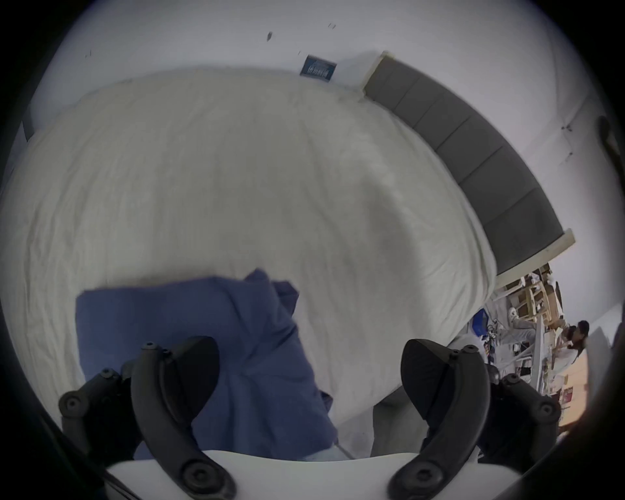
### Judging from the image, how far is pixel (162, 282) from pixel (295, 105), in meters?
Taking depth into account, pixel (162, 282) and pixel (295, 105) are 0.486m apart.

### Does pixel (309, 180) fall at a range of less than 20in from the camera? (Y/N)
Y.

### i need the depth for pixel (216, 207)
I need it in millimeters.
Pixel (216, 207) is at a depth of 200mm.

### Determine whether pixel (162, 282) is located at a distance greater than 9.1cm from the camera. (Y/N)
Y.

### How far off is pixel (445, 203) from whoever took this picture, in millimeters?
Along the camera's viewing axis, pixel (445, 203) is 423mm out.

